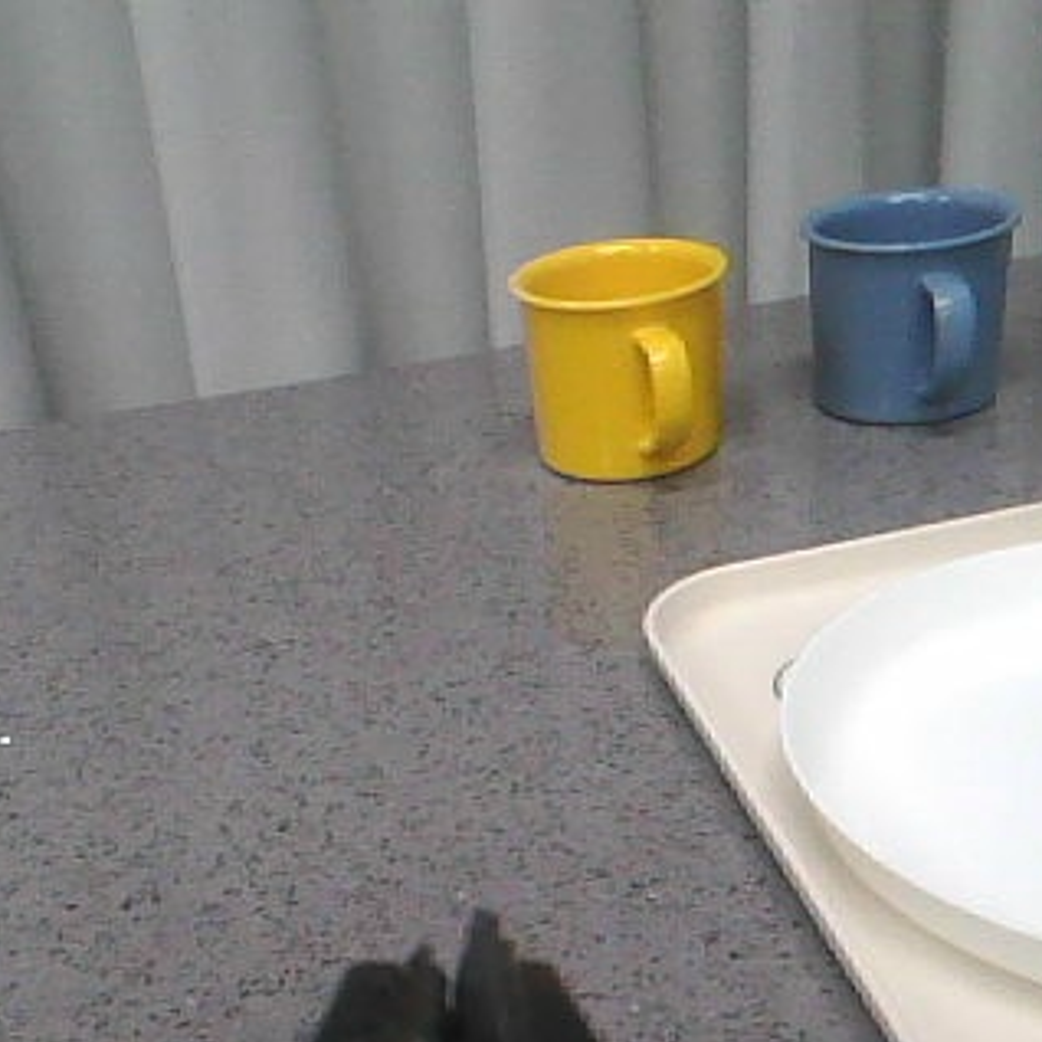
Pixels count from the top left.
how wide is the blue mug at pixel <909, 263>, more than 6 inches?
nope
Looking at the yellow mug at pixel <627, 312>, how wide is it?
about 2.7 inches
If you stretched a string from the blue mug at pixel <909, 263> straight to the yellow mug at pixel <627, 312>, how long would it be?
about 4.0 inches
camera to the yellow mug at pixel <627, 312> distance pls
about 21.5 inches
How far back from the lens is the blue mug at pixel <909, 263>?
about 22.1 inches
